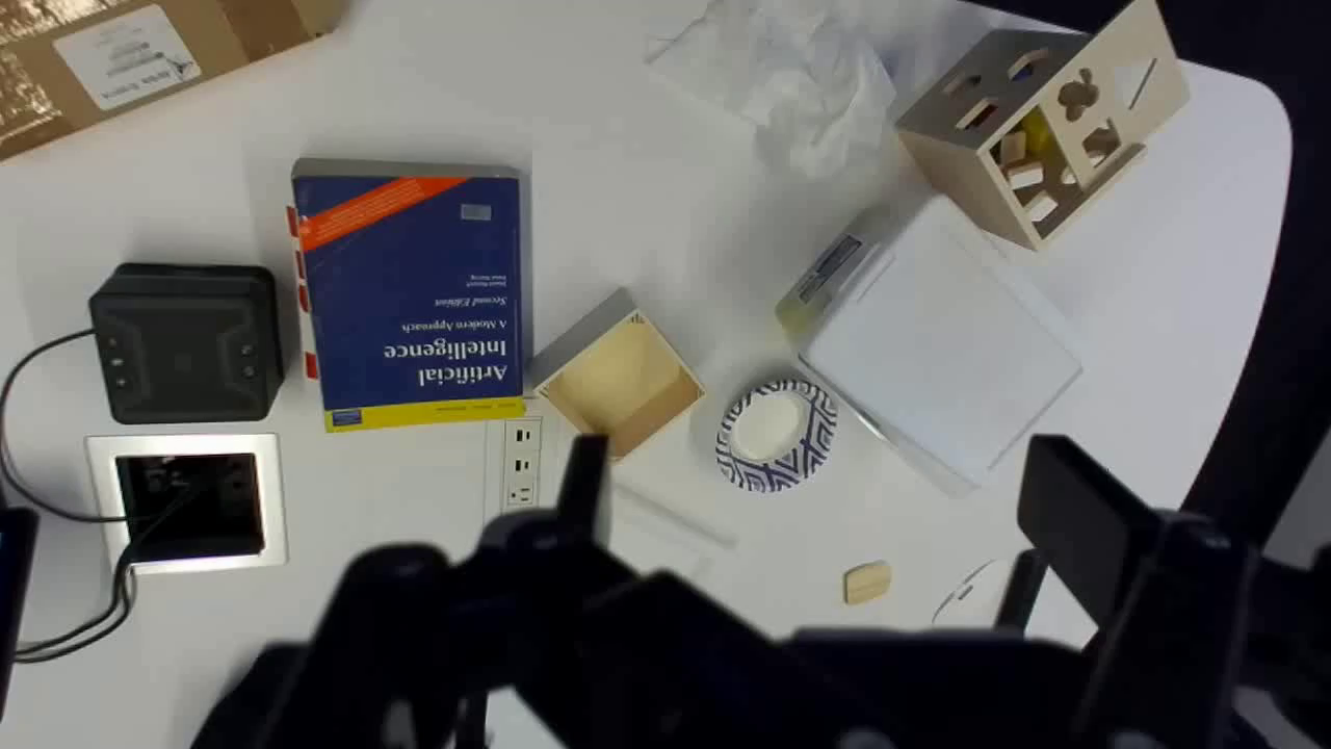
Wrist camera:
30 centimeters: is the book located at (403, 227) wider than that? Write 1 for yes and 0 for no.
0

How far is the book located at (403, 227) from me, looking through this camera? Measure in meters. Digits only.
0.667

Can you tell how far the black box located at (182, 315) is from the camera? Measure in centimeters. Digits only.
62.1

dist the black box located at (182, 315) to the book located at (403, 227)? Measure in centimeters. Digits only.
18.9

